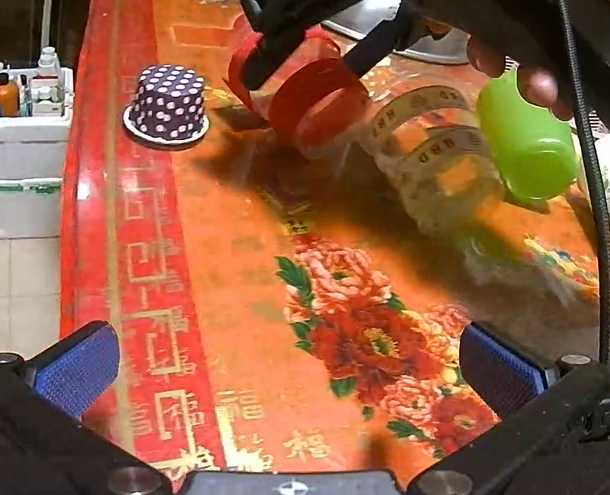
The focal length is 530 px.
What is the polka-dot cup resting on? the red and orange patterned tabletop
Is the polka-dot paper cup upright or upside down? upside down
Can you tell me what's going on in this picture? A gripper hovers over a red and orange tabletop decorated with flowers and Chinese characters, with a purple polka-dot paper cup, a green cup and red and clear plastic items on it, while someone's fingers show at the upper right.
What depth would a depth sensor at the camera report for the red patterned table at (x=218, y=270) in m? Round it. 0.24 meters
